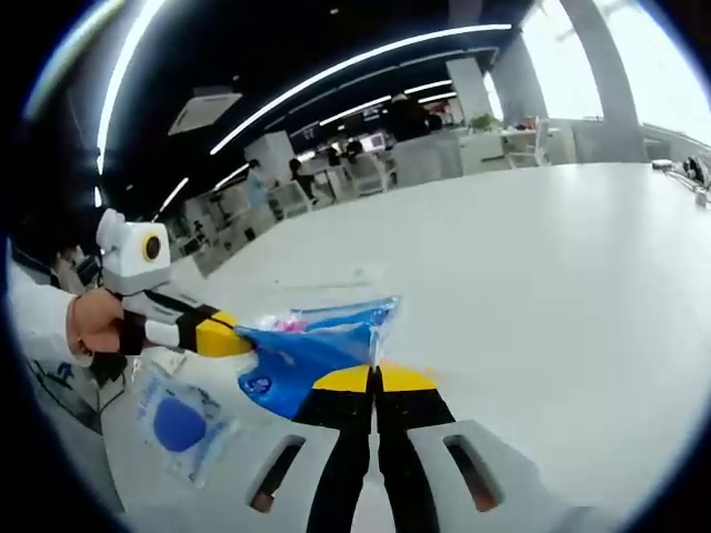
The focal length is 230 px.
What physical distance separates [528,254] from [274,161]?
210.09 inches

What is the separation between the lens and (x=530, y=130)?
7.094 feet

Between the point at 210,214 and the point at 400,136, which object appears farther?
the point at 210,214

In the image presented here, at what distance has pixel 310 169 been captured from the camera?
3.106 m

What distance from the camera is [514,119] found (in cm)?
379.0

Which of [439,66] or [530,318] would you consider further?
[439,66]

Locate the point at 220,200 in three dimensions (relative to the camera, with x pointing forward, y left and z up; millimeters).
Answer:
(4395, 3299, 1294)

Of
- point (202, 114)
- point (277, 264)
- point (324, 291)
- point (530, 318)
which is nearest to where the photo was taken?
point (530, 318)

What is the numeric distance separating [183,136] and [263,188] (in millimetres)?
2006

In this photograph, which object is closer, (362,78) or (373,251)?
(373,251)

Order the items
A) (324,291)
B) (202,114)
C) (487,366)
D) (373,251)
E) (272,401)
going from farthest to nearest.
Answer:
1. (202,114)
2. (373,251)
3. (324,291)
4. (487,366)
5. (272,401)

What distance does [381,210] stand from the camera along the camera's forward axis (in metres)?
0.695

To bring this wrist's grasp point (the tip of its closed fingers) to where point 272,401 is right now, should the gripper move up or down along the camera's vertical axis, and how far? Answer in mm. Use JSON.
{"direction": "down", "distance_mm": 52}

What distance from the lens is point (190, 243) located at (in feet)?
13.251

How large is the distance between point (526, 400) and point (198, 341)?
0.262 meters

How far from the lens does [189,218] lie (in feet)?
13.246

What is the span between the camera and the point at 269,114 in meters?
4.180

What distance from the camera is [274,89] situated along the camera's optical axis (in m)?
3.021

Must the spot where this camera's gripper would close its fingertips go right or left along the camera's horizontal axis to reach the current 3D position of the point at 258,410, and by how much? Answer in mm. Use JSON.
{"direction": "left", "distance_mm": 131}

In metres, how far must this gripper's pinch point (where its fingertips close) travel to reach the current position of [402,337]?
0.119

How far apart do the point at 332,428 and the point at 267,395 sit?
0.122 metres

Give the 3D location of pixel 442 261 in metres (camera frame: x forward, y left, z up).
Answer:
(0.343, -0.112, -0.005)

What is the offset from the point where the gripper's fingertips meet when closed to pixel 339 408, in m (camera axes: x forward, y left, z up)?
(-0.060, 0.021, 0.005)

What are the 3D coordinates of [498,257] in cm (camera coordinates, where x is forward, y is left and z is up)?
(30.2, -18.6, 0.2)

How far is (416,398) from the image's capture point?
2.81 inches

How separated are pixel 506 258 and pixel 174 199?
5783 millimetres

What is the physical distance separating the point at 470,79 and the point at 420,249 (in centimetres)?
577.7
